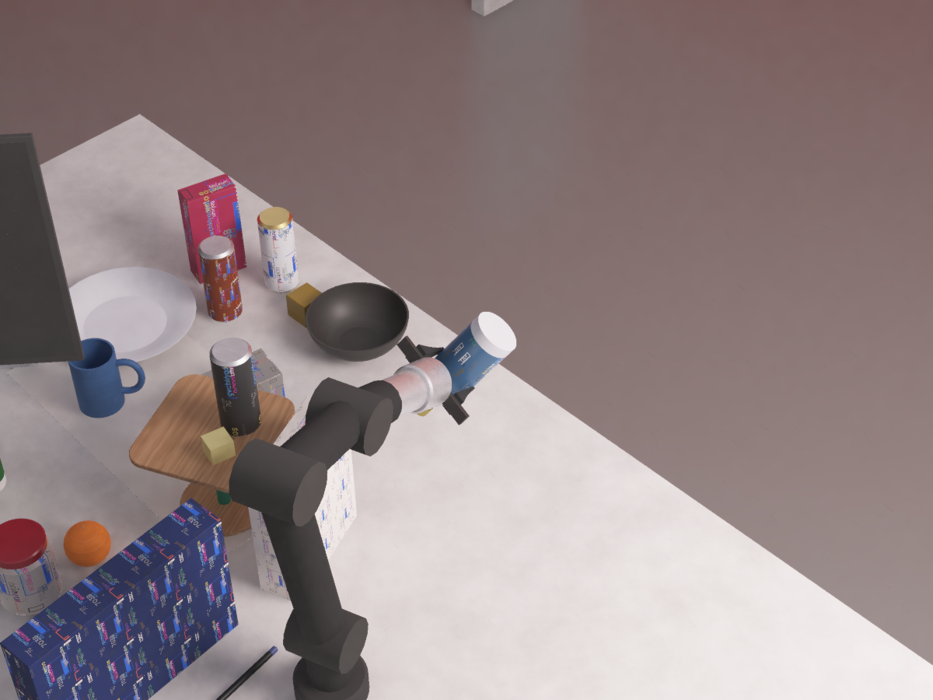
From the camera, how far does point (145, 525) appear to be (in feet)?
7.361

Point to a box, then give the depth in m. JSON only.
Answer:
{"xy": [211, 218], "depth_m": 2.528}

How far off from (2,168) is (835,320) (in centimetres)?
202.9

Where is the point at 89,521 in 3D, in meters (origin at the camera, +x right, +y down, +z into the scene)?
(-0.495, 0.225, 2.182)

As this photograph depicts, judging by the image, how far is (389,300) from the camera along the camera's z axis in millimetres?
2511

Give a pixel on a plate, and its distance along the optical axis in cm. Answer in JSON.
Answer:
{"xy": [134, 310], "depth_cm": 254.9}

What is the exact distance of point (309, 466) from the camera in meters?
1.681

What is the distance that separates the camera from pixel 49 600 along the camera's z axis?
6.985ft

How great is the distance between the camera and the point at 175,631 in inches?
79.37

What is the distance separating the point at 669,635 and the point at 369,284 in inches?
29.05

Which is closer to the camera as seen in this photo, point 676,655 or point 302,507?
point 302,507

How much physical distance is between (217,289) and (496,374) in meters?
0.436

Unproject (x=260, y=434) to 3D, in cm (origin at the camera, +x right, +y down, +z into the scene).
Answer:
(-26.8, 11.0, 216.1)

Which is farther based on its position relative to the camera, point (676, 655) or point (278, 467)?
point (676, 655)

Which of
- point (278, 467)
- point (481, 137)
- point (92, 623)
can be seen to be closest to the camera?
point (278, 467)

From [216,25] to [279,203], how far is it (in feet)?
2.596

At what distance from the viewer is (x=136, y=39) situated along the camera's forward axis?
14.325 ft

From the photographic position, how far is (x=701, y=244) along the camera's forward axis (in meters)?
3.738

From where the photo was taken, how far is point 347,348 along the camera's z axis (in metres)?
2.484
